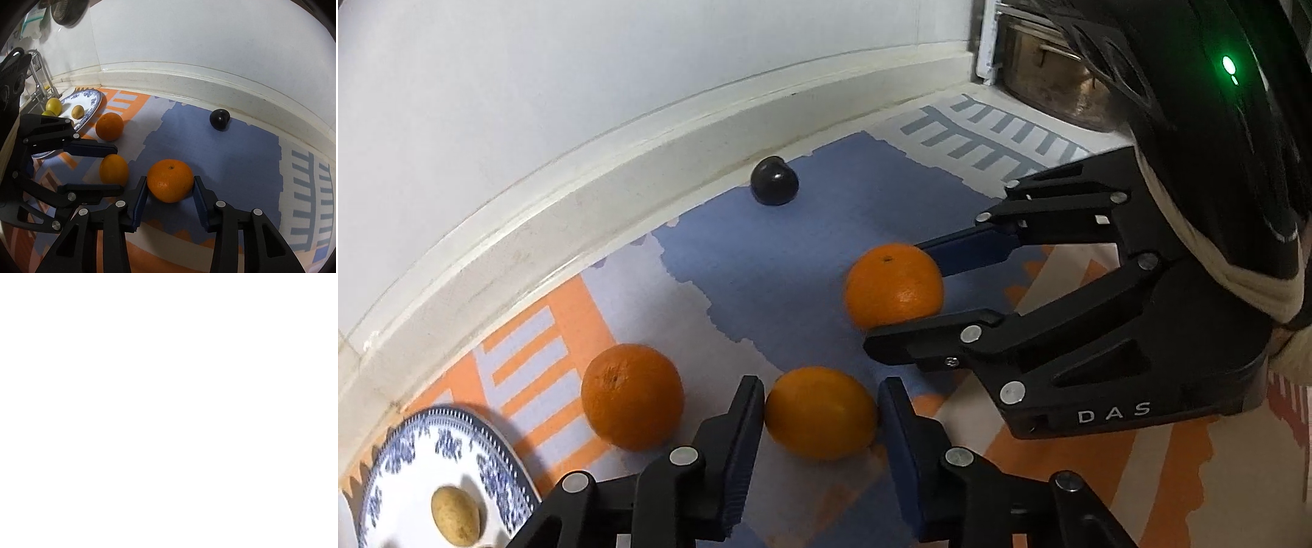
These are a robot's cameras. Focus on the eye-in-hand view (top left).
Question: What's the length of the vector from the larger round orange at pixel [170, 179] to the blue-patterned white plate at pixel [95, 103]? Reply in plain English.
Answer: Straight-line distance, the larger round orange at pixel [170, 179] to the blue-patterned white plate at pixel [95, 103]: 220 millimetres.

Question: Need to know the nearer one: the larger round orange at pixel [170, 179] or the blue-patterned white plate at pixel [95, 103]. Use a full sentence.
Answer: Checking the larger round orange at pixel [170, 179] against the blue-patterned white plate at pixel [95, 103], the one with less depth is the larger round orange.

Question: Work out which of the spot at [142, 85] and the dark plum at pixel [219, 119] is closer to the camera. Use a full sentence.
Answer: Out of the spot at [142, 85] and the dark plum at pixel [219, 119], closest to the camera is the dark plum at pixel [219, 119].

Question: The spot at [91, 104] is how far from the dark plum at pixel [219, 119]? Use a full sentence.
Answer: The distance of the dark plum at pixel [219, 119] from the spot at [91, 104] is about 239 millimetres.

